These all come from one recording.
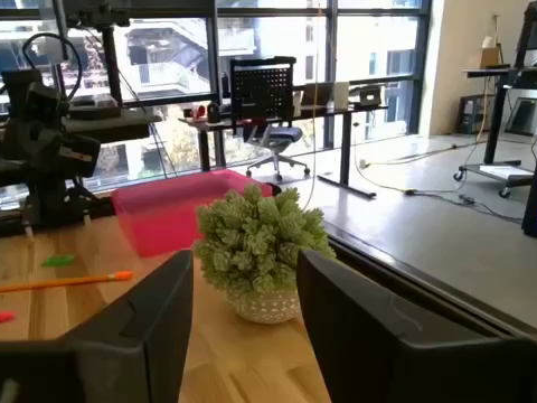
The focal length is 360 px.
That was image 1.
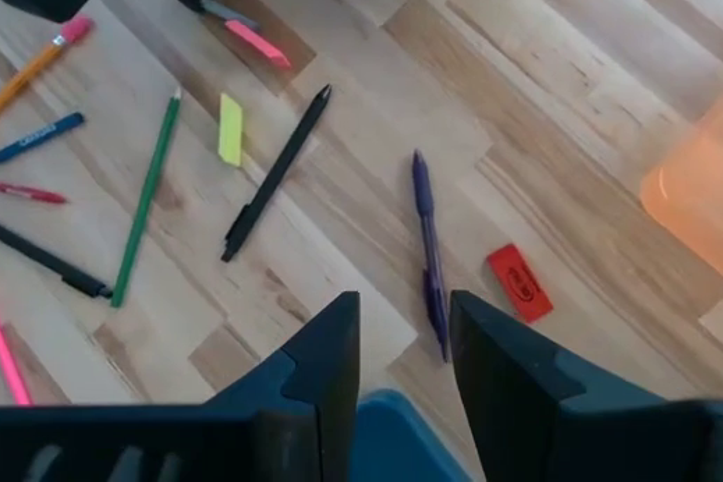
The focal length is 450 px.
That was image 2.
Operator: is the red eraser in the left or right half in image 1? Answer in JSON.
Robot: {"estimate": "left"}
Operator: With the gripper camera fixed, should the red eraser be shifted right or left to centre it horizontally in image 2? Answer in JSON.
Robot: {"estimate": "left"}
